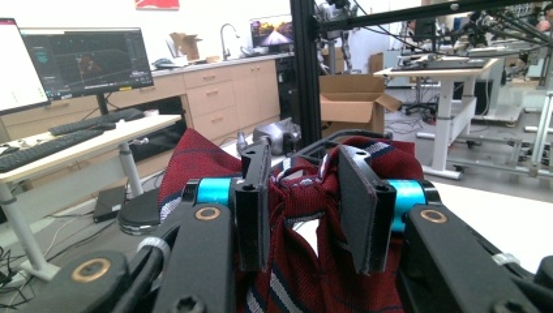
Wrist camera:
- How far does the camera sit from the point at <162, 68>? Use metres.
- The camera is 2.58 m from the point at <162, 68>.
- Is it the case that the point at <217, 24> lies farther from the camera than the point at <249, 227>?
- yes
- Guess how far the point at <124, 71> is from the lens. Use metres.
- Estimated at 1.56 m.
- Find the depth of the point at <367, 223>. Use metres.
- I'd say 0.07 m.
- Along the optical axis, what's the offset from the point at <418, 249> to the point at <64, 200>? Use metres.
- Depth difference is 1.38 m.
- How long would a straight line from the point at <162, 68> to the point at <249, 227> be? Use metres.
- Roughly 2.84 m in a straight line.
